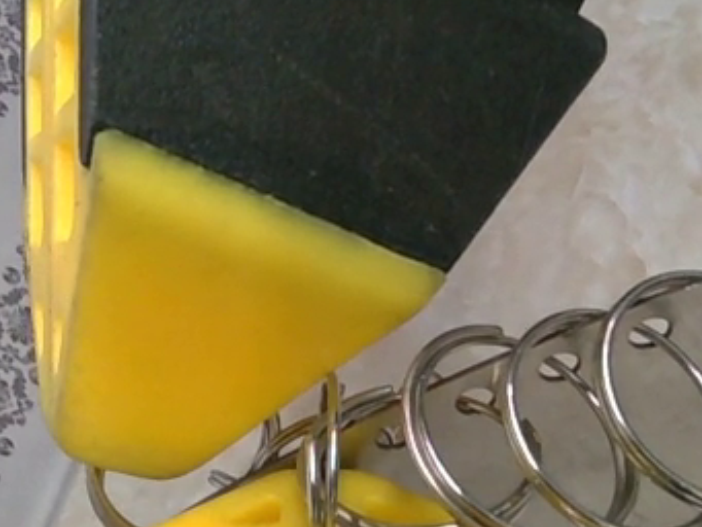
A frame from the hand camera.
How much extra depth does the surface at (536, 206) have over the surface at (490, 33) in metres? Just the number. 0.382
Tell me if the surface at (678, 180) is farther away than the surface at (272, 126). yep
Of the surface at (73, 315) and the surface at (439, 320), which has the smaller depth? surface at (73, 315)
The surface at (134, 73) is how far from the camera in metres? Just the number. 0.061
How far from the surface at (272, 126) is the surface at (134, 73) in metres? Just the number. 0.012
